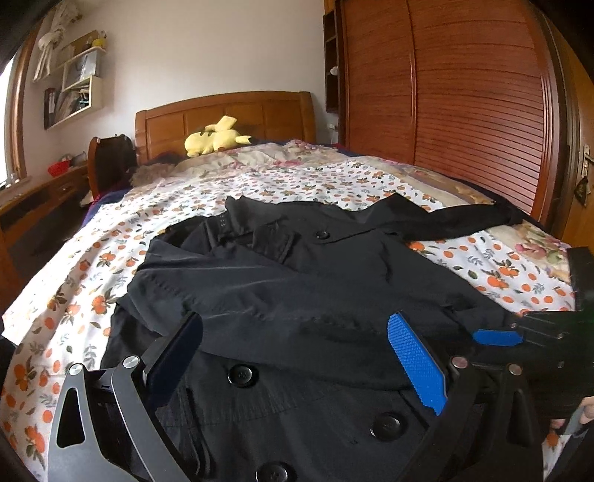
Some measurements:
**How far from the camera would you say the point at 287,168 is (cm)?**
It's 101.1 cm away.

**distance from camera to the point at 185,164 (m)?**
Maybe 1.283 m.

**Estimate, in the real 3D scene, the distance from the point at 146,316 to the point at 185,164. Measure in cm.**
My estimate is 134.1 cm.

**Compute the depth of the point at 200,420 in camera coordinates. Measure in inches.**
Looks like 5.3 in.

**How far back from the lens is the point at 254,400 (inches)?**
Maybe 6.2 in.

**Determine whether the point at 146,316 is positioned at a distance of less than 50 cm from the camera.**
Yes

